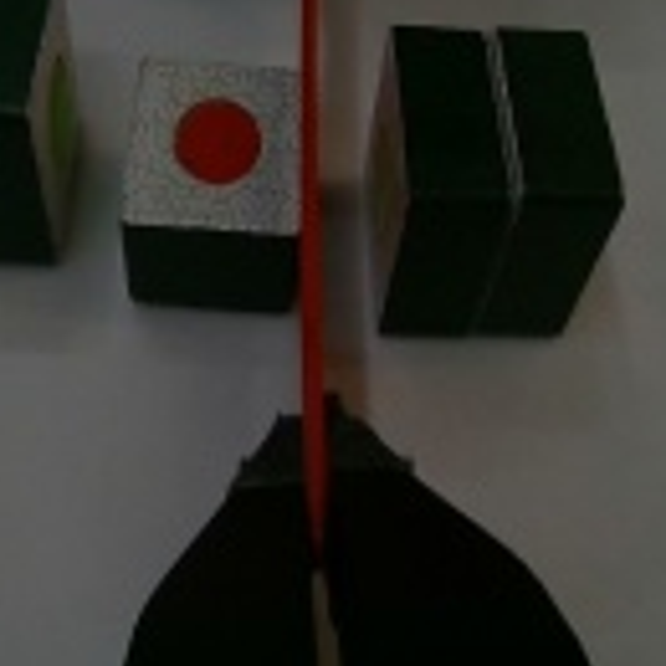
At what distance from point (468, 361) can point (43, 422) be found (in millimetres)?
89

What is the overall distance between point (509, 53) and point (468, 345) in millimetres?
46

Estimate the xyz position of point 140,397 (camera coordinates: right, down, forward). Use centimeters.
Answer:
(-3.9, 1.0, 15.8)

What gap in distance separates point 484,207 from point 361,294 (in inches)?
1.51

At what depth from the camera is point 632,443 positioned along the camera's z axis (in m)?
0.168

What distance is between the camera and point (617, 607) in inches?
6.06

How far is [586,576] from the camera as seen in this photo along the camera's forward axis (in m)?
0.156

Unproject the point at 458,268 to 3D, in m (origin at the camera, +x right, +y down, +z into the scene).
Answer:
(0.025, -0.009, 0.158)

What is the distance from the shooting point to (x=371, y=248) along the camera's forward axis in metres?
0.180

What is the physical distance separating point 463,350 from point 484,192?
3.5cm

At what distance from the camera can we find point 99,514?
0.147 m

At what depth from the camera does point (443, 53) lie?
158 mm

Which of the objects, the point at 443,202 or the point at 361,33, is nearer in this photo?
the point at 443,202

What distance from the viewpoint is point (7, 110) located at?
0.466 feet

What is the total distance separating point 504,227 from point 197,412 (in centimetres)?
6.6

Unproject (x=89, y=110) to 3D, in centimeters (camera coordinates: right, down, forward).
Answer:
(-5.8, -4.0, 18.6)

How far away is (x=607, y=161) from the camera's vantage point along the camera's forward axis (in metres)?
0.150

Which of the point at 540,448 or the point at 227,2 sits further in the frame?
the point at 227,2

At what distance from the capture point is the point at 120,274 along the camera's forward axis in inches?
6.66

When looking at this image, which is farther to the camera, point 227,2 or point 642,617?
point 227,2

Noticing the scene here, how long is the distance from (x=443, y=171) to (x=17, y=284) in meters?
0.091
